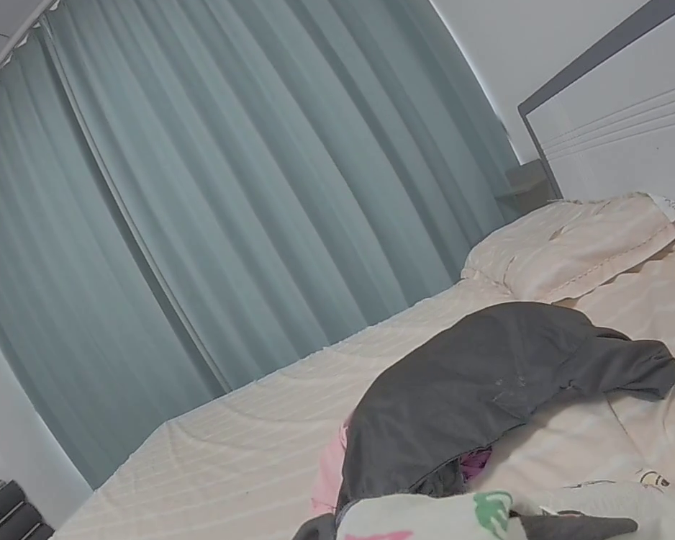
In this picture, how far from the camera is the point at (x=596, y=458)? Tell me briefly.
The point at (x=596, y=458) sits 1.0 feet from the camera.
Distance of the point at (x=268, y=245) relative to the point at (x=199, y=268)? Use a full sentence.
Taking depth into account, the point at (x=199, y=268) and the point at (x=268, y=245) are 1.2 feet apart.
How far into the scene is the point at (x=268, y=245), counting from the camera? Use a full sentence.
The estimated depth of the point at (x=268, y=245) from the camera is 5.5 feet.
Looking at this photo, what's the depth of the point at (x=174, y=247)? Use a full sentence.
Seen from the camera, the point at (x=174, y=247) lies at a depth of 5.7 feet.
Find the distance between the point at (x=377, y=59) and the camera. Use a full sentence.
The distance between the lens and the point at (x=377, y=59) is 5.1 feet.
In three-dimensional space, how far apart are the point at (x=174, y=247) and the point at (x=596, y=458)? Use a full sentence.
From the point at (x=174, y=247) to the point at (x=596, y=458) it is 5.9 feet.
Can you tell how far the point at (x=199, y=268) is from the camera? Tell me briefly.
The point at (x=199, y=268) is at a depth of 5.7 feet.
For the log: distance between the point at (x=377, y=59) and the point at (x=178, y=179)? Use a full sentence.
The direct distance between the point at (x=377, y=59) and the point at (x=178, y=179) works out to 3.5 feet.
